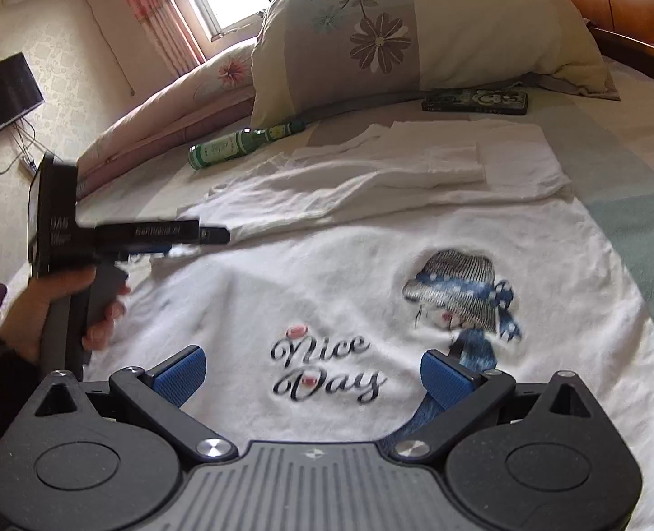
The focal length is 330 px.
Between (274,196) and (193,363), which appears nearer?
(193,363)

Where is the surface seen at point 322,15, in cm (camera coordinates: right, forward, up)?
(-0.3, 47.9, 44.7)

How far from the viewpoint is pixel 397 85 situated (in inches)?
19.38

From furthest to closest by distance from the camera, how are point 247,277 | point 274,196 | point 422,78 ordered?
point 422,78, point 274,196, point 247,277

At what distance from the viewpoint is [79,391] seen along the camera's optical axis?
6.2cm

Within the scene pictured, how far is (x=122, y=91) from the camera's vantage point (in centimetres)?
206.8

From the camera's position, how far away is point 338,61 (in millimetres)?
494

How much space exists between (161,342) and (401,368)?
0.206 meters

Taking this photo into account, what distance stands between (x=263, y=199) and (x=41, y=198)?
25.9cm

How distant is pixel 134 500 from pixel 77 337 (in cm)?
24.6

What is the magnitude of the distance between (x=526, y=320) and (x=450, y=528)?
6.42 inches

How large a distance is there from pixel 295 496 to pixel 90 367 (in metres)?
0.342

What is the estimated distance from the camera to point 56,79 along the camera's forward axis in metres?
1.448

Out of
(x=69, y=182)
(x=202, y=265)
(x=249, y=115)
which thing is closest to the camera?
(x=69, y=182)

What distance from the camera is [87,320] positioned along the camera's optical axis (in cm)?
22.4

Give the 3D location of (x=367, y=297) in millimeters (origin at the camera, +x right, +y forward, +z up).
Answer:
(27, 226, -22)

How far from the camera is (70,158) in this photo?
1.642 metres

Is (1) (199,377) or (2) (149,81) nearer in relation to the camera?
(1) (199,377)

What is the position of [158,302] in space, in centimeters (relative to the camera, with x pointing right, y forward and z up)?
(-17.4, 31.7, -3.8)

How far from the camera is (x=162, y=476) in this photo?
0.045 meters

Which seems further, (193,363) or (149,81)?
(149,81)

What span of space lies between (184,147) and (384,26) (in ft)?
2.238

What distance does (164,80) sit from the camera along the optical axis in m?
2.293
